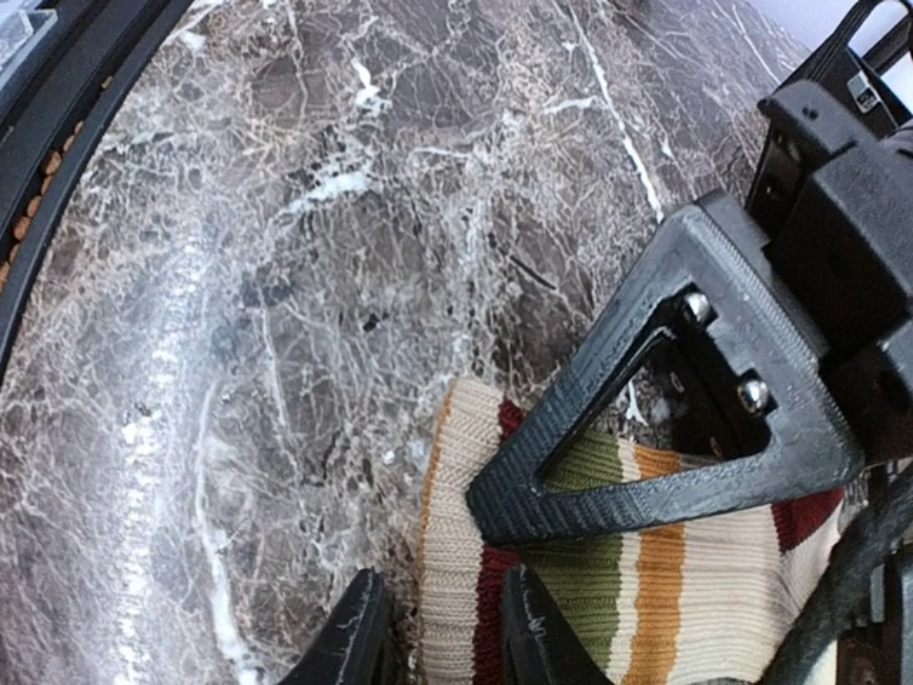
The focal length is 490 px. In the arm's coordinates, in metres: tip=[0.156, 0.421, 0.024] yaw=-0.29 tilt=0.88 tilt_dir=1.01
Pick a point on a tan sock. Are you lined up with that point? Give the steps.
Tan sock: pixel (649, 578)
Spot straight below the gripper: (437, 588)
Gap right in the image: about 0.064 m
Gap up in the image: about -0.004 m
Image right, in the arm's axes = (cos(yaw), sin(yaw)) = (cos(-0.29), sin(-0.29)) = (0.958, -0.286)
Image up, in the arm's axes = (-sin(yaw), cos(yaw)) = (0.286, 0.958)
Move = gap right * image right + gap up * image up = 0.064 * (0.958, -0.286) + (-0.004) * (0.286, 0.958) = (0.060, -0.022) m
Goal = tip + move = (0.156, 0.421) + (0.060, -0.022) = (0.216, 0.399) m
Length of the move = sqrt(0.060^2 + (-0.022)^2) = 0.064 m
Lined up (within 0.02 m)? 0.064 >= 0.02, so no
